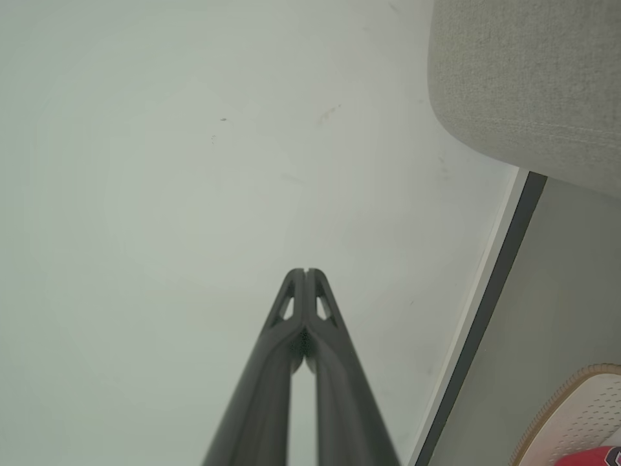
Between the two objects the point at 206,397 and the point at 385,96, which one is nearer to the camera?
the point at 385,96

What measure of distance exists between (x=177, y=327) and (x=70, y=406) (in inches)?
14.87

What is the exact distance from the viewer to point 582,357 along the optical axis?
49.0cm

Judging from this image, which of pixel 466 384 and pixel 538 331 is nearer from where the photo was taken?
pixel 538 331

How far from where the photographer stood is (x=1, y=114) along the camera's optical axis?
0.50 m

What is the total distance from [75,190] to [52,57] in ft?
0.68

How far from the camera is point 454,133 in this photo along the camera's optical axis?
0.37 meters

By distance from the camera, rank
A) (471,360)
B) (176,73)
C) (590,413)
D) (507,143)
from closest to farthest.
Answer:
(507,143) → (590,413) → (176,73) → (471,360)

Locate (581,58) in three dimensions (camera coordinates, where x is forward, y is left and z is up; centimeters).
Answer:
(17.9, -15.5, 10.0)

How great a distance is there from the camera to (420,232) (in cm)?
62.1

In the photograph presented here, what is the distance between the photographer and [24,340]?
2.117ft

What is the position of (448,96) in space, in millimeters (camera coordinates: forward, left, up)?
(344, -147, 145)

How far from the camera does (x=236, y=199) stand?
579 millimetres

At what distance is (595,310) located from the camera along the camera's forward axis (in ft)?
1.58

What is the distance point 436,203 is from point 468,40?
1.143ft

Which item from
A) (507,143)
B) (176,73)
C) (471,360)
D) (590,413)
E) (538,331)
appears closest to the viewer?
(507,143)

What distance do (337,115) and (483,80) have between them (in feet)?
0.96

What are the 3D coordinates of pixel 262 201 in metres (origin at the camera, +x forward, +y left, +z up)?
(0.583, 0.087, 0.056)

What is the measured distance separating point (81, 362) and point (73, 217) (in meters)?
0.35

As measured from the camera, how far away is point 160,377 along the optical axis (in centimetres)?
70.4

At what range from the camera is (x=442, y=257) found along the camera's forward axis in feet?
2.10

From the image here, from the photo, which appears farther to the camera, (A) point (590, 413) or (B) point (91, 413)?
(B) point (91, 413)

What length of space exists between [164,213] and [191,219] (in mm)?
48
